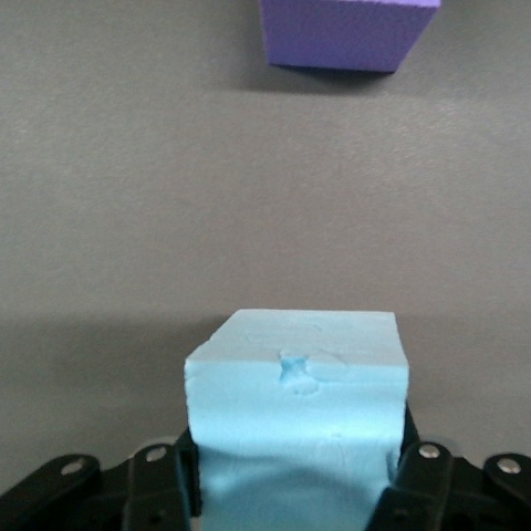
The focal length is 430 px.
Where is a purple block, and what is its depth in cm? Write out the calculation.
Location: (320, 33)
Opposite edges: (264, 35), (418, 35)
Size in the image = 418 - 264 = 154 px
True size ≈ 6.1 cm
Distance = focal length * true size / size in the image = 430 * 6.1 / 154 = 17.0 cm
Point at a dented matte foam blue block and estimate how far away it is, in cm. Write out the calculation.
Location: (295, 393)
Opposite edges: (189, 420), (403, 420)
Size in the image = 403 - 189 = 214 px
True size ≈ 5.7 cm
Distance = focal length * true size / size in the image = 430 * 5.7 / 214 = 11.5 cm
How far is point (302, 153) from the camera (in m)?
0.20
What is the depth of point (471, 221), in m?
0.21
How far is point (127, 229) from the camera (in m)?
0.20
